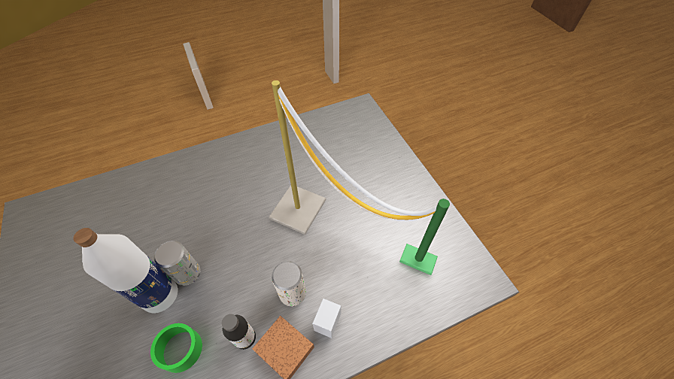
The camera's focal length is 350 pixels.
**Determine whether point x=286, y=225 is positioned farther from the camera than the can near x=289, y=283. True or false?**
true

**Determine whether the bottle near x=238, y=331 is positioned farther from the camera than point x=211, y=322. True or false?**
false

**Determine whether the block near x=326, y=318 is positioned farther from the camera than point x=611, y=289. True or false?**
false

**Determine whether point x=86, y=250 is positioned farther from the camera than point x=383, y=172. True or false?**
false

